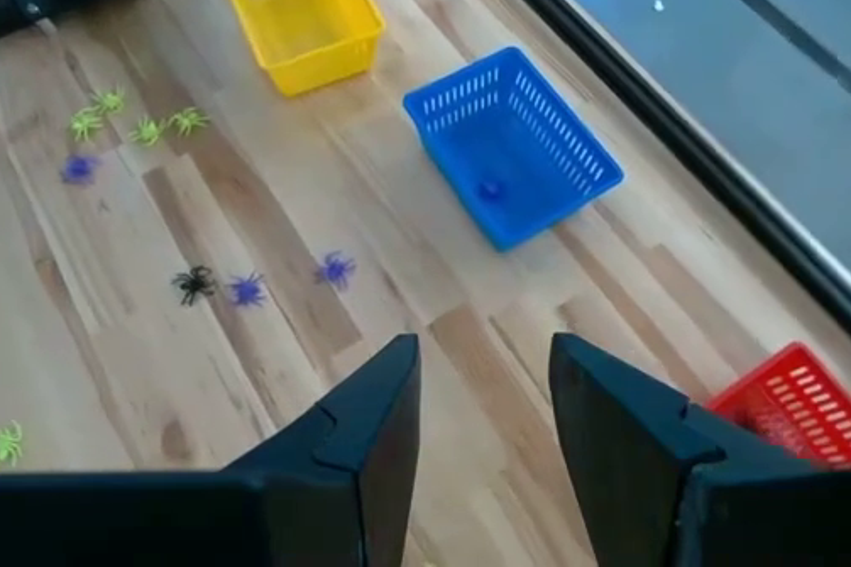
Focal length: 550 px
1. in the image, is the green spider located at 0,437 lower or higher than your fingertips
In the image, the green spider located at 0,437 appears lower than the fingertips.
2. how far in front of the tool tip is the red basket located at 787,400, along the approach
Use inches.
Around 9.7 inches to go.
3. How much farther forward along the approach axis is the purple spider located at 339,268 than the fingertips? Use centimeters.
About 32.2 centimeters, forward only.
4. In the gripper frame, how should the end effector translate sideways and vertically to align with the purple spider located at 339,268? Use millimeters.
Shift 94 millimeters left and 105 millimeters down.
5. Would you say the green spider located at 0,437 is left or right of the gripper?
Hmm, left.
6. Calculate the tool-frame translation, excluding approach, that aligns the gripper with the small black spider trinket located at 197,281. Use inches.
Go 8.2 inches left and 4.4 inches down.
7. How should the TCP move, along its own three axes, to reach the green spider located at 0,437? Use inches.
Move the gripper 12.9 inches left, 7.8 inches down and 8.8 inches forward.
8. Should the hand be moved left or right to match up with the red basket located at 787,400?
Should be right.
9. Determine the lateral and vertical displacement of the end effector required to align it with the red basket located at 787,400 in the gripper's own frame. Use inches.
In the end effector's frame, pointing the fingers straight at the red basket located at 787,400 calls for a shift of 9.6 inches right and 7.1 inches down.
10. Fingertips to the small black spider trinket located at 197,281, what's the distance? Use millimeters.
Around 390 millimeters, I'd say.
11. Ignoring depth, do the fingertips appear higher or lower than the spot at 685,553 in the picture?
The fingertips are higher in the picture.
